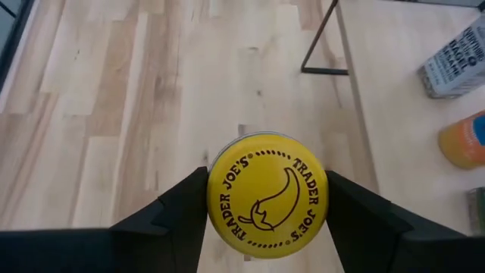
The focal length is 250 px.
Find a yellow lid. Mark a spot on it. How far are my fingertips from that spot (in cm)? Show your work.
Where the fingertips would meet: pixel (267, 180), depth ≈ 10.9 cm
Yellow lid: pixel (268, 186), depth ≈ 9.3 cm
Ahead = object depth - fingertip depth = 9.3 - 10.9 = -1.6 cm
Right of the fingertips ≈ -0.1 cm
Down from the fingertips ≈ 0.0 cm
Distance = sqrt(ahead^2 + right^2 + down^2) = sqrt((-1.6)^2 + (-0.1)^2 + 0.0^2) = 1.6 cm
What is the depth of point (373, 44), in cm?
28.7
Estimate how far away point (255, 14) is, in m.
0.487
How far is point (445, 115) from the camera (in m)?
0.259
